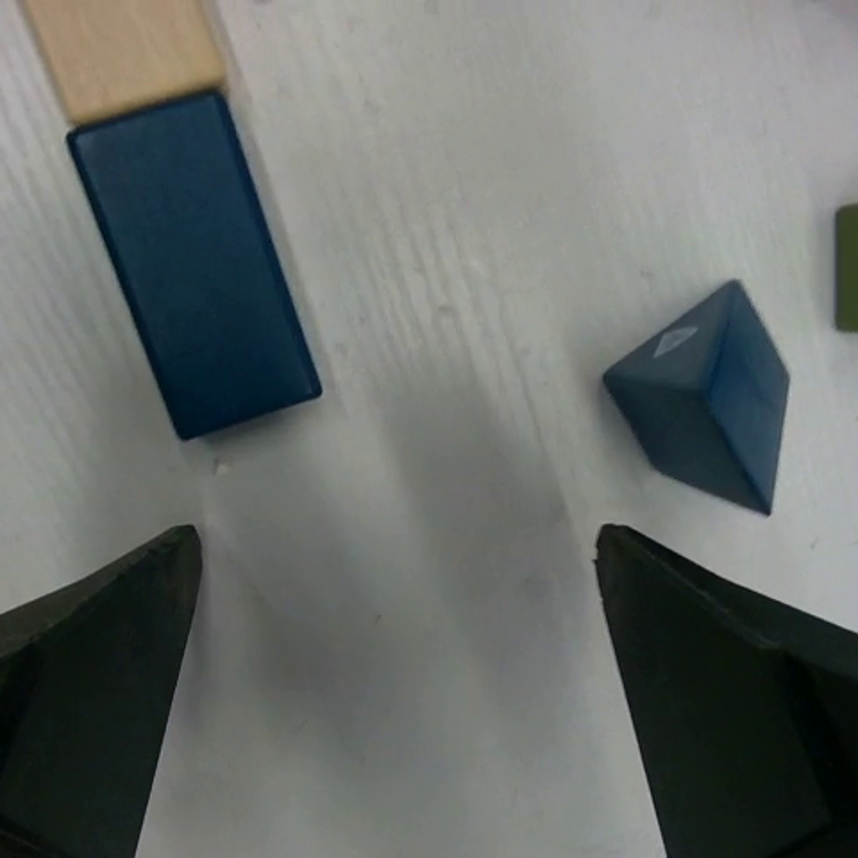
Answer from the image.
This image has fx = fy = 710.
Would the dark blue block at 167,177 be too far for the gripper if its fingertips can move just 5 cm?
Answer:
Yes
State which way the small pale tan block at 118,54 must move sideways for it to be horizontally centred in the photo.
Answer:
Right
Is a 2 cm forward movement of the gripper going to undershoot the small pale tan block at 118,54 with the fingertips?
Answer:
Yes
